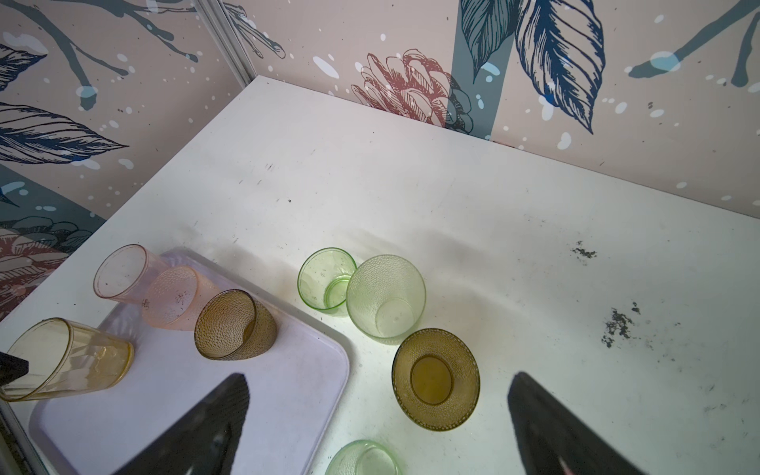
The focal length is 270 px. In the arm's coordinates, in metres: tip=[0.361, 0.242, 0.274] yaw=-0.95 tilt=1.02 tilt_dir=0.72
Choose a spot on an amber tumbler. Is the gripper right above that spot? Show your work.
Amber tumbler: at (236, 327)
Where the gripper would land: (407, 397)
Offset right in the image ≈ -0.228 m
Offset up in the image ≈ 0.081 m
Image right, in the arm's axes = (cos(yaw), sin(yaw)) = (cos(-0.95), sin(-0.95)) = (0.582, -0.813)
Image up, in the arm's axes = (-sin(yaw), cos(yaw)) = (0.813, 0.582)
Move = offset right · image right + offset up · image up = -0.228 · (0.582, -0.813) + 0.081 · (0.813, 0.582) = (-0.067, 0.233) m
Goal = tip + move = (0.361, 0.242) + (-0.067, 0.233) = (0.294, 0.475) m
Length of the move = √((-0.067)² + 0.233²) = 0.242 m
Lined up (within 0.02 m)? 0.242 ≥ 0.02, so no
